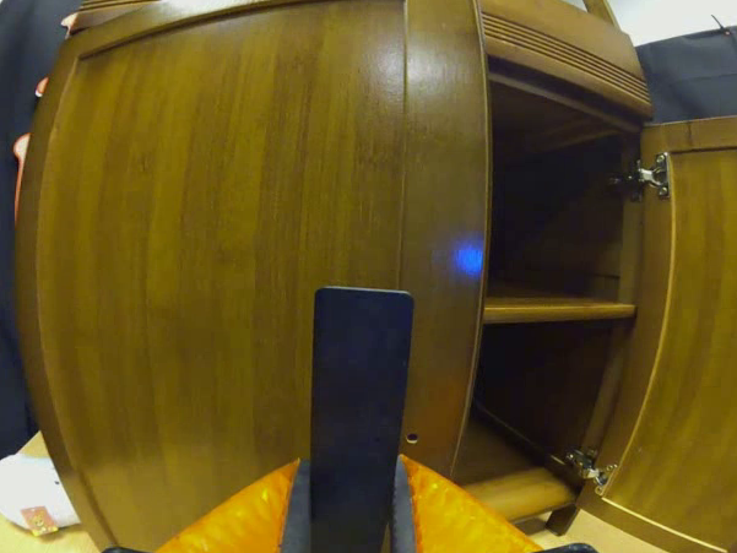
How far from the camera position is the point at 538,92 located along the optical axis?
0.973ft

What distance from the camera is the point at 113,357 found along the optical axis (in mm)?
186

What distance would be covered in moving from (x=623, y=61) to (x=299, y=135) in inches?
15.69

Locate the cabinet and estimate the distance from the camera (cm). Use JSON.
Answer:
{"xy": [546, 45], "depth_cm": 27.8}

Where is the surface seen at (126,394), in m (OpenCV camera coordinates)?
(-0.140, 0.078, 0.187)

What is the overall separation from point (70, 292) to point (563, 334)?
0.52 meters

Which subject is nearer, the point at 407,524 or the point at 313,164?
the point at 407,524

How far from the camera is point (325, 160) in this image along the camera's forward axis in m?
0.16

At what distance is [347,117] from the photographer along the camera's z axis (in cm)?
15.9

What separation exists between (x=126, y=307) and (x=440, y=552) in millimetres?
193

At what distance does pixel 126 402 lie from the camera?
188 mm

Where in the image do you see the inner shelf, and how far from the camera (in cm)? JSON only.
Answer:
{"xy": [551, 309], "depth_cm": 30.1}

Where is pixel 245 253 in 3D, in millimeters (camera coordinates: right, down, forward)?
(-55, -12, 170)

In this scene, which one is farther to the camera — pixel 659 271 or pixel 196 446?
pixel 659 271

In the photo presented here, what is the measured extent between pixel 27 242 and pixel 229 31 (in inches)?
7.82

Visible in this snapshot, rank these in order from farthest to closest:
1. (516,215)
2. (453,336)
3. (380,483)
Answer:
(516,215), (453,336), (380,483)

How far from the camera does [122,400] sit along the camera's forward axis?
18.9 cm

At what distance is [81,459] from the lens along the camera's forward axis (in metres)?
0.20

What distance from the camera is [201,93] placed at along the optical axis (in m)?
0.17
